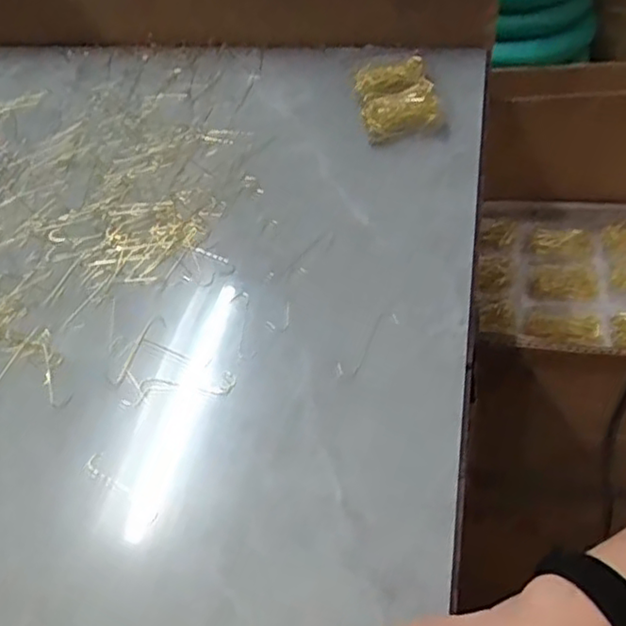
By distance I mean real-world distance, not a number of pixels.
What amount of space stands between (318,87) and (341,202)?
206 mm

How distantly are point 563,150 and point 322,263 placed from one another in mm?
465

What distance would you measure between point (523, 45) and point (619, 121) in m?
1.115

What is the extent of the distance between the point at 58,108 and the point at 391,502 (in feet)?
1.945

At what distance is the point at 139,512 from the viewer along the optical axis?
1.308 feet

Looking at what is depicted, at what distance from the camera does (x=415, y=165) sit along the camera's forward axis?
0.603 meters

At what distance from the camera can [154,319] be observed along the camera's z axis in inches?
20.02

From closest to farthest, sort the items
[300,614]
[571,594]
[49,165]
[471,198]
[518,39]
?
[571,594], [300,614], [471,198], [49,165], [518,39]

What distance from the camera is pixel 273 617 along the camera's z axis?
1.162 feet

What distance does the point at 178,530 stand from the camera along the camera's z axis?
38.9 cm

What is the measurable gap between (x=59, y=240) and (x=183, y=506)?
29.3 cm

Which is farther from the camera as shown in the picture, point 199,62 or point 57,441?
point 199,62

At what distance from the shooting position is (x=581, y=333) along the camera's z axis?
69.7cm

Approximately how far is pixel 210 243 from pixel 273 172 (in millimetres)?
101

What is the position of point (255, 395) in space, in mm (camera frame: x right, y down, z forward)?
(-40, 57, 458)

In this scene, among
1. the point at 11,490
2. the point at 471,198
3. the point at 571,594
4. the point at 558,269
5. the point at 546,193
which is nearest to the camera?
the point at 571,594

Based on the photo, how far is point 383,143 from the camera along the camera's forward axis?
2.098ft

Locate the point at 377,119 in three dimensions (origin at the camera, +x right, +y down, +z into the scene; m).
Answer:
(0.062, -0.185, 0.639)

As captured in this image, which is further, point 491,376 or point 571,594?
point 491,376

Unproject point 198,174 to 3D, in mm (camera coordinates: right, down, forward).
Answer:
(-108, -130, 630)

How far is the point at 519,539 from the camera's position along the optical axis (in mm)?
875

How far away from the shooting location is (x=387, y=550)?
1.224ft

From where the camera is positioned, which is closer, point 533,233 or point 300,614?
point 300,614
